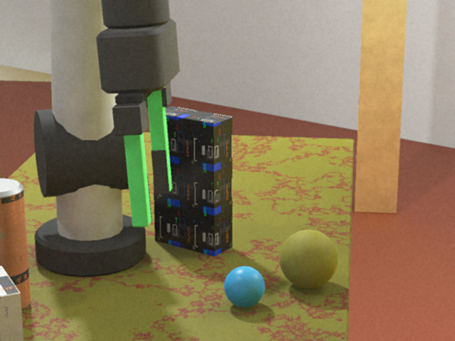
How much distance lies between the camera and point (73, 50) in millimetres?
1074

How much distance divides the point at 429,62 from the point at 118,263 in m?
3.344

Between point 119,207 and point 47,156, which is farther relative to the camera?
point 119,207

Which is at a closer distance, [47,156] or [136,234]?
[47,156]

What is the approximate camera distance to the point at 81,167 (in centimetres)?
112.5

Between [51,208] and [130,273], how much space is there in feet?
0.841

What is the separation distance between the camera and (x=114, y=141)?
113.1 cm

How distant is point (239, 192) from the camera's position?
1.436 m

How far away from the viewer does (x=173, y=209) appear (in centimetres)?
122.8

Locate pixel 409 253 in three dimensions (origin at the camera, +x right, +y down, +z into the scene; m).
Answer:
(0.567, 0.261, 3.191)

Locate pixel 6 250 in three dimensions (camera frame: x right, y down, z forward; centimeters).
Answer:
(-22.3, 8.1, 103.5)

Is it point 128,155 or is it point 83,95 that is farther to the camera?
point 83,95

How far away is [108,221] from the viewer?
3.830 feet

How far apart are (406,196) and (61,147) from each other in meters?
2.740

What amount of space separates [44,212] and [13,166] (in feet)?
9.148

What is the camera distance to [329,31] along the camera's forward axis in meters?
4.574

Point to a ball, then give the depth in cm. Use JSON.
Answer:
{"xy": [308, 258], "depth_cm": 108.7}

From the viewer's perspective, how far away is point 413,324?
2.717m
